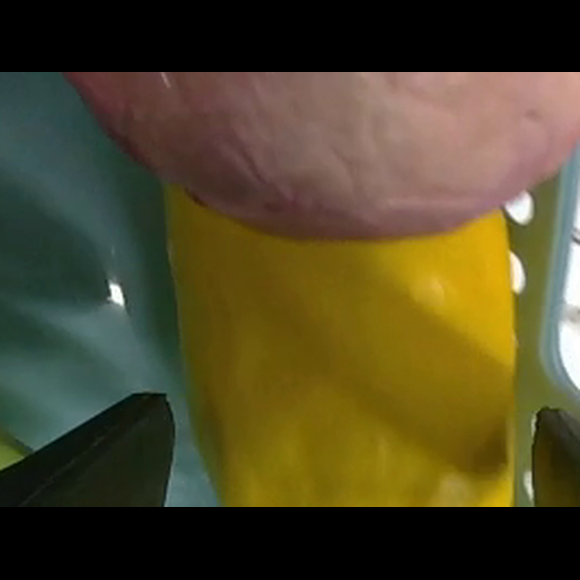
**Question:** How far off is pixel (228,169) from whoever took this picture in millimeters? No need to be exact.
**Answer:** 79 millimeters.

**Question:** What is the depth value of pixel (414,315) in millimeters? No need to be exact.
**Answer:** 118 millimeters.

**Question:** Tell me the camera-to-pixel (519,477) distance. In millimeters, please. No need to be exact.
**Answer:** 165 millimeters.

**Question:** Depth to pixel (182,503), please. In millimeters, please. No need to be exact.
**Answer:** 200 millimeters.

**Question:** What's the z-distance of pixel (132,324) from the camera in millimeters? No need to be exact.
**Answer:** 171 millimeters.

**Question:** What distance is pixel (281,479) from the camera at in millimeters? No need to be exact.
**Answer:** 136 millimeters.

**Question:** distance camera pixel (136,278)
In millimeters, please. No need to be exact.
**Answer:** 167 millimeters.

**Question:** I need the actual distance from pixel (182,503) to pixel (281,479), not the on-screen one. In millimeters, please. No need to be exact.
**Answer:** 71 millimeters.

